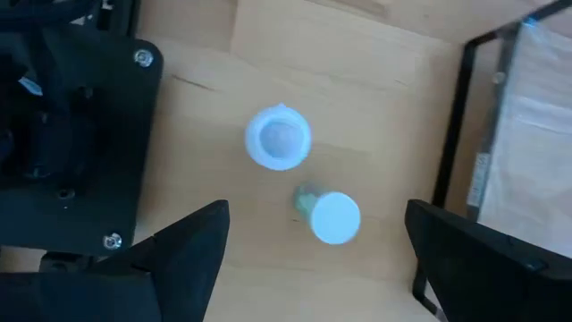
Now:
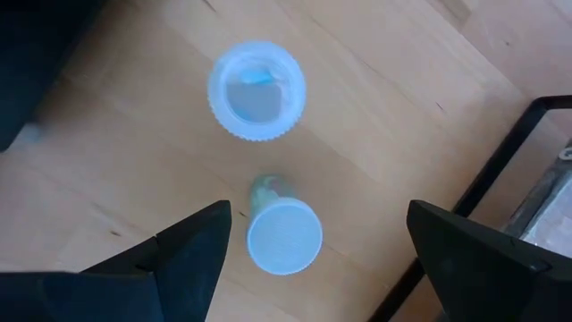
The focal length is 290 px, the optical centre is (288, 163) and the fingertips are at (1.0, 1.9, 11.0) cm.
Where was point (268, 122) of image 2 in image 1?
[294, 152]
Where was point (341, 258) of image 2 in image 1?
[380, 221]
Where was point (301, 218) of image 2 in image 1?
[340, 203]
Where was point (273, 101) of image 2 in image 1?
[293, 139]
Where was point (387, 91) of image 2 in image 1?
[357, 89]
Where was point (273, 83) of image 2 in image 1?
[289, 129]
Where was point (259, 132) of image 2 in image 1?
[291, 162]
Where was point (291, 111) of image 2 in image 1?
[306, 140]
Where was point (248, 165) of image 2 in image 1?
[284, 184]
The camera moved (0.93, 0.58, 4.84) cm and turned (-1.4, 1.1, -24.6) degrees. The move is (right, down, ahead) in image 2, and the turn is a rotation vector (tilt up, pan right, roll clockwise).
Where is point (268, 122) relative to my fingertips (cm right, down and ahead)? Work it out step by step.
Same point in image 1: (294, 152)
Lens distortion: small
Corrected for the turn = (294, 152) rotated by (1.4, -1.1, 24.6) degrees = (294, 147)
Disparity in x = 294 - 268 = 26 px
Pixels from centre = 294 - 288 = 6 px
Depth = (focal length * move right - pixels from centre * move ahead) / disparity = (290 * 0.93 - 6 * 4.84) / 26 = (269.7 - 29.04) / 26 = 240.66 / 26 = 9.3 cm
Right of the camera = (x - centre x) * depth / focal length = (268 - 288) * 9.3 / 290 = -0.6 cm
Down from the camera = (y - centre y) * depth / focal length = (122 - 163) * 9.3 / 290 = -1.3 cm
From the fingertips = (right, down, depth) - fingertips = (-0.6, -1.3, 9.3) - (1.0, 1.9, 11.0) = (-1.6, -3.2, -1.7) cm
Is that point where the fingertips would close? no
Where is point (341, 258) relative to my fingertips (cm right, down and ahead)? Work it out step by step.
Same point in image 1: (380, 221)
Lens distortion: small
Corrected for the turn = (380, 221) rotated by (1.4, -1.1, 24.6) degrees = (343, 245)
Disparity in y = 245 - 258 = -13 px
Pixels from centre = 245 - 163 = 82 px
Depth = (focal length * move down - pixels from centre * move ahead) / disparity = (290 * 0.58 - 82 * 4.84) / (-13) = (168.2 - 396.88) / (-13) = -228.68 / (-13) = 17.6 cm
Right of the camera = (x - centre x) * depth / focal length = (341 - 288) * 17.6 / 290 = 3.2 cm
Down from the camera = (y - centre y) * depth / focal length = (258 - 163) * 17.6 / 290 = 5.8 cm
From the fingertips = (right, down, depth) - fingertips = (3.2, 5.8, 17.6) - (1.0, 1.9, 11.0) = (2.2, 3.9, 6.6) cm
Is that point where the fingertips would close? no
